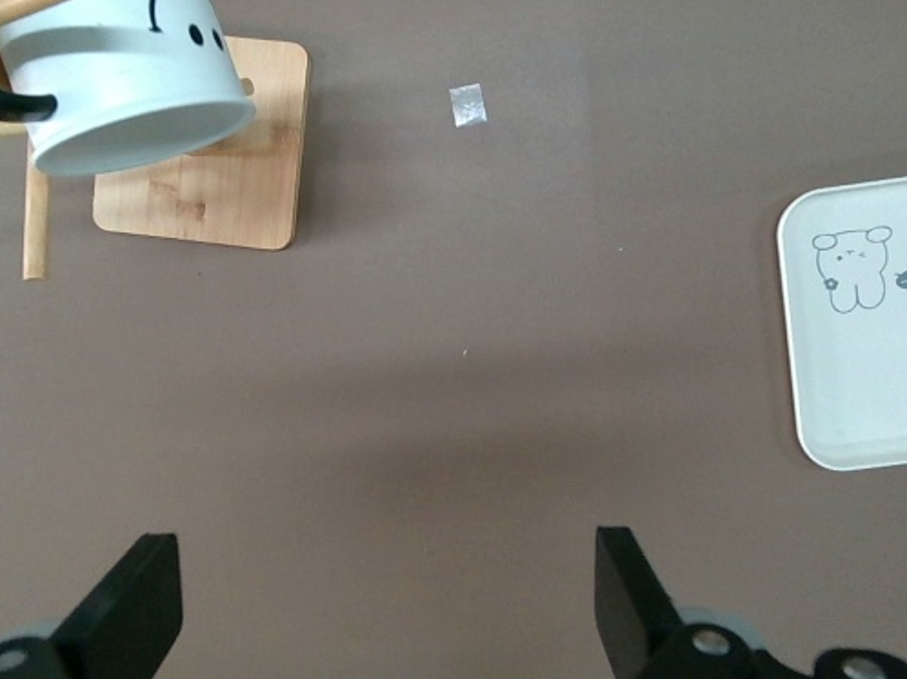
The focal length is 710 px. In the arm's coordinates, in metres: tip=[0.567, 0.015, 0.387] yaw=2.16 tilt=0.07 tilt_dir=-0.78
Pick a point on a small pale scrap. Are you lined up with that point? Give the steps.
Small pale scrap: pixel (469, 109)
Where the gripper would land: (458, 308)
Gap right in the image ≈ 0.011 m
Gap up in the image ≈ 0.154 m
Image right, in the arm's axes = (cos(yaw), sin(yaw)) = (cos(2.16), sin(2.16)) = (-0.556, 0.831)
Image up, in the arm's axes = (-sin(yaw), cos(yaw)) = (-0.831, -0.556)
Move = gap right × image right + gap up × image up = 0.011 × (-0.556, 0.831) + 0.154 × (-0.831, -0.556) = (-0.134, -0.076) m
Target = tip + move = (0.567, 0.015) + (-0.134, -0.076) = (0.433, -0.061) m
Distance to move = √((-0.134)² + (-0.076)²) = 0.154 m
Lined up (within 0.02 m)? 0.154 ≥ 0.02, so no
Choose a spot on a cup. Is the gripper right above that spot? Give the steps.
Cup: pixel (122, 73)
Where the gripper would land: (458, 308)
Gap right in the image ≈ -0.109 m
Gap up in the image ≈ 0.130 m
Image right, in the arm's axes = (cos(yaw), sin(yaw)) = (cos(2.16), sin(2.16)) = (-0.556, 0.831)
Image up, in the arm's axes = (-sin(yaw), cos(yaw)) = (-0.831, -0.556)
Move = gap right × image right + gap up × image up = -0.109 × (-0.556, 0.831) + 0.130 × (-0.831, -0.556) = (-0.047, -0.163) m
Target = tip + move = (0.567, 0.015) + (-0.047, -0.163) = (0.520, -0.148) m
Distance to move = √((-0.047)² + (-0.163)²) = 0.170 m
Lined up (within 0.02 m)? 0.170 ≥ 0.02, so no
